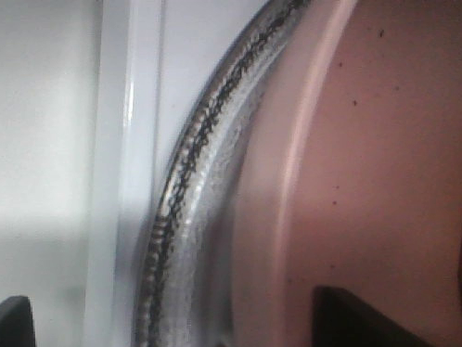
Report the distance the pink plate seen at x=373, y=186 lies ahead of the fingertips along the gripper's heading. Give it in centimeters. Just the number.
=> 2.0
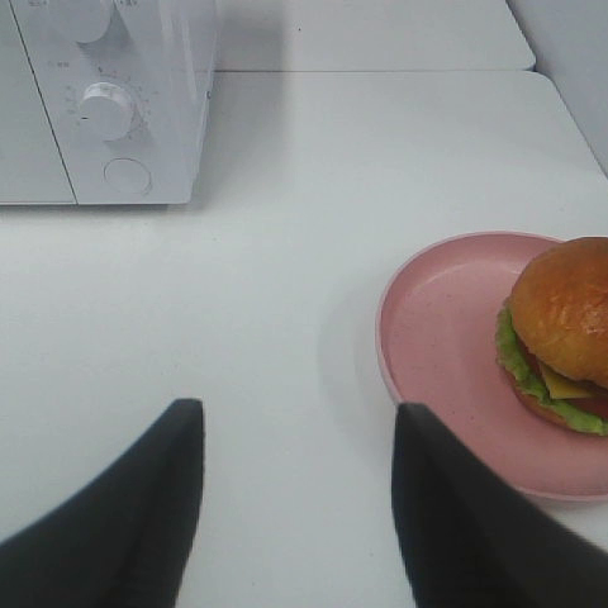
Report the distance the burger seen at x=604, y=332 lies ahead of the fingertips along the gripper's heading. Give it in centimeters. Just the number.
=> 19.8
